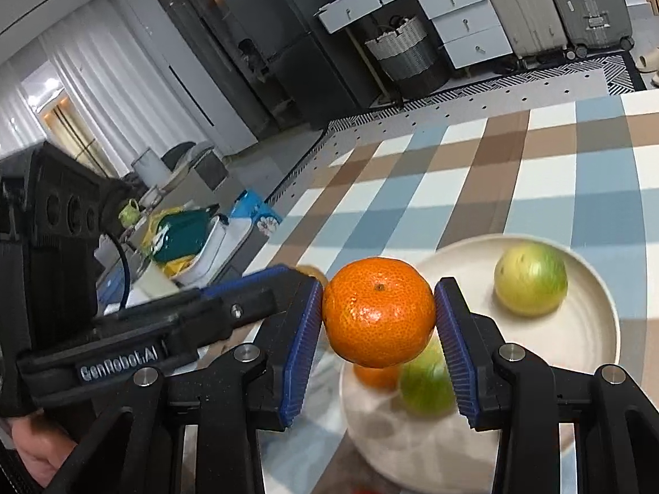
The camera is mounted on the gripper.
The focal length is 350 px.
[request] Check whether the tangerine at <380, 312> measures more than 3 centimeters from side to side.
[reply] Yep
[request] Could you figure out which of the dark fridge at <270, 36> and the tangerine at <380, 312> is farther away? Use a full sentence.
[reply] Between the dark fridge at <270, 36> and the tangerine at <380, 312>, the object deeper in the scene is the dark fridge.
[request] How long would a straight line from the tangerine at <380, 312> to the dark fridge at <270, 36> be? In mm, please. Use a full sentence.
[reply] Measured point to point, the tangerine at <380, 312> and the dark fridge at <270, 36> are 2432 millimeters apart.
